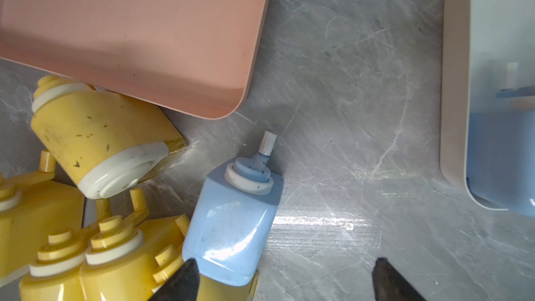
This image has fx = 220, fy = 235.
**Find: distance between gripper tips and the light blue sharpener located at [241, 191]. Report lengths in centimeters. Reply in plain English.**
It's 6.3 centimetres.

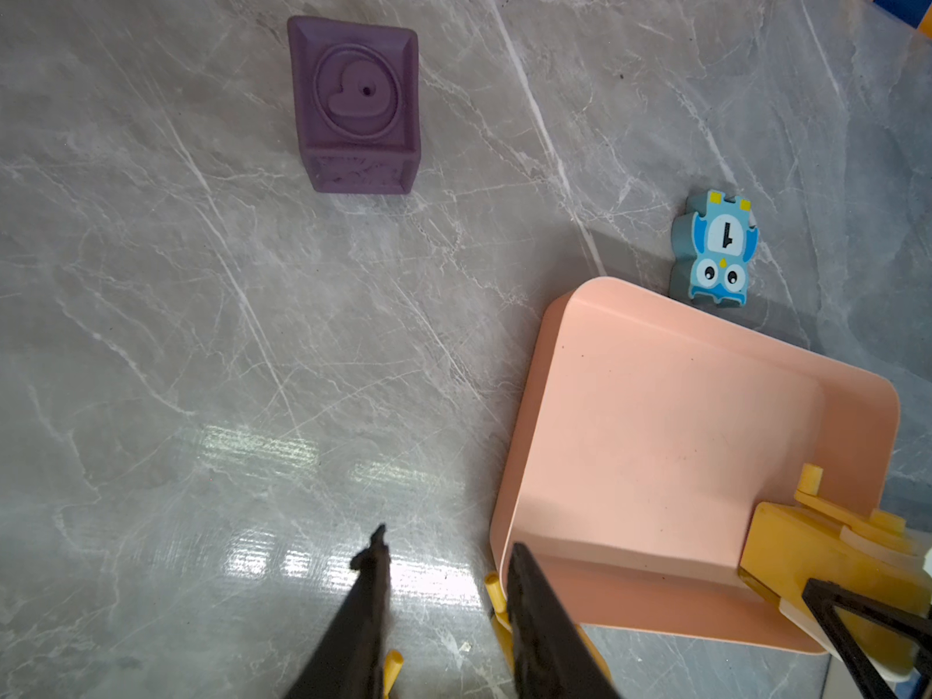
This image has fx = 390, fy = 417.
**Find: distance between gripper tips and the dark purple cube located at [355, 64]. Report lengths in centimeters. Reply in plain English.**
It's 19.1 centimetres.

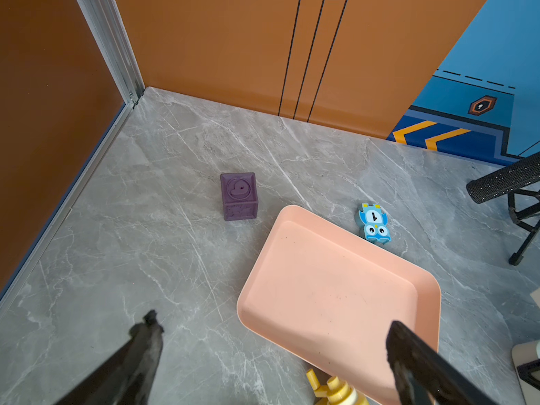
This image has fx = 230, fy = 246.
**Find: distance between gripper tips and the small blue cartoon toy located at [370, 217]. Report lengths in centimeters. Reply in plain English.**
It's 36.1 centimetres.

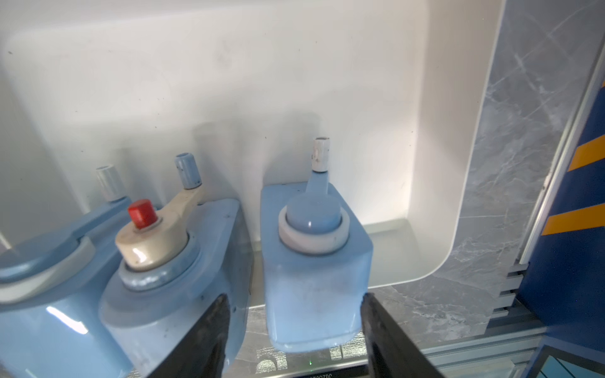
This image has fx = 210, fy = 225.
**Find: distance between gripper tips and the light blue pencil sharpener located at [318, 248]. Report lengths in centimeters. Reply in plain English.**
It's 2.6 centimetres.

